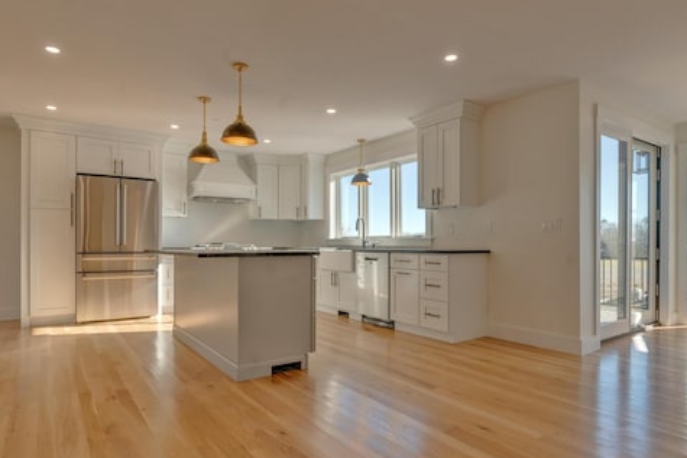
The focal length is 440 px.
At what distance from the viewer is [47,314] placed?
16.5 feet

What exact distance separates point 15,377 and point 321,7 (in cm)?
326

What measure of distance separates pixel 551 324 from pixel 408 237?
2156 millimetres

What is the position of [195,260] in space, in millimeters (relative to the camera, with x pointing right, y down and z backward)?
(-1335, 292, -3966)

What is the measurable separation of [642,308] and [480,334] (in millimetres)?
2100

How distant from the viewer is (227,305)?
3244 mm

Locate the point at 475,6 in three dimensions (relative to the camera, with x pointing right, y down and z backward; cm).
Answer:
(79, -134, -276)

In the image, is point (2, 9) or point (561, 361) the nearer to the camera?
point (2, 9)

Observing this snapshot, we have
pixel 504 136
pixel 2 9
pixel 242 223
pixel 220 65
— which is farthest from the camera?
pixel 242 223

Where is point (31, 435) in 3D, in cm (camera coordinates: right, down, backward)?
(-154, 102, -211)

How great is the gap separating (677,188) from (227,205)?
601 cm

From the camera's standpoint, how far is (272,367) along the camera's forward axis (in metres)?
3.24

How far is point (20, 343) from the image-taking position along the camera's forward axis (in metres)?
4.12

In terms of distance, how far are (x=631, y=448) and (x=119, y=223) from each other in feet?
17.6

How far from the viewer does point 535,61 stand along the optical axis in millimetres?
3593

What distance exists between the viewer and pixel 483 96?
174 inches

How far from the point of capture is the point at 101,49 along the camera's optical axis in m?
3.29

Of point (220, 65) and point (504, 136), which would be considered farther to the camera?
point (504, 136)

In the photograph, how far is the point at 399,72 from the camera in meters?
3.80

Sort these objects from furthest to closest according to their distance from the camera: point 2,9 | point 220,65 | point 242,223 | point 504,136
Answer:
1. point 242,223
2. point 504,136
3. point 220,65
4. point 2,9

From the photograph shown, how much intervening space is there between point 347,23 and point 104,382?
290cm

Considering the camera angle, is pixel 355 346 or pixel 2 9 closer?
pixel 2 9

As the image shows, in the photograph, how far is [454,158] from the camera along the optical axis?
4.69 m
